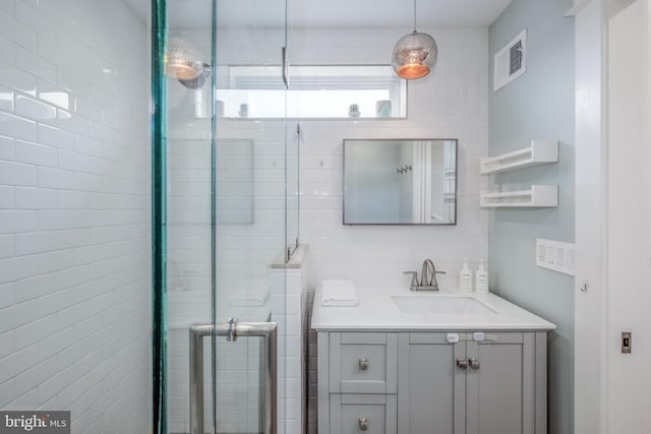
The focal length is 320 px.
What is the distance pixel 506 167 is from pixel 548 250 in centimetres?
47

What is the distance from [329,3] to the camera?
1.81m

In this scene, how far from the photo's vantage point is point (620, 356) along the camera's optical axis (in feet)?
3.77

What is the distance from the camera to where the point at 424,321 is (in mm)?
1425

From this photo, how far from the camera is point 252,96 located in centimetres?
84

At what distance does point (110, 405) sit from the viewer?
0.39 m

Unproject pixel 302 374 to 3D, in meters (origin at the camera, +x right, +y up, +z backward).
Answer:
(-0.11, -0.74, -1.48)

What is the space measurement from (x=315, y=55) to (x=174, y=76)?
6.35 feet

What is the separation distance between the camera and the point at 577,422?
1272mm

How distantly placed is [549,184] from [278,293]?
4.38 ft

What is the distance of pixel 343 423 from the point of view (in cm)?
139

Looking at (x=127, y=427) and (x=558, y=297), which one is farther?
(x=558, y=297)

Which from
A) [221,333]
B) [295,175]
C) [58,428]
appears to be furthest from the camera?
[295,175]

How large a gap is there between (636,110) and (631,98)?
0.16 feet

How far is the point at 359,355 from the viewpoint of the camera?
4.59 feet

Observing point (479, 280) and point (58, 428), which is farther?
point (479, 280)

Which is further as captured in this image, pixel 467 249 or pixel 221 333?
pixel 467 249

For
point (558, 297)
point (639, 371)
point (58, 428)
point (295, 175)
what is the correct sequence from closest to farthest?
1. point (58, 428)
2. point (639, 371)
3. point (558, 297)
4. point (295, 175)

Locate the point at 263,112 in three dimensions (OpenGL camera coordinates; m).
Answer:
(-0.19, 0.33, -1.00)

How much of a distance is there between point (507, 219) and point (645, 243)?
2.38 ft

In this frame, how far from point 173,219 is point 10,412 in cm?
26

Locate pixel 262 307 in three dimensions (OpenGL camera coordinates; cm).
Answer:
(-19, -28, -98)

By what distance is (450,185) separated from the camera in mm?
2025
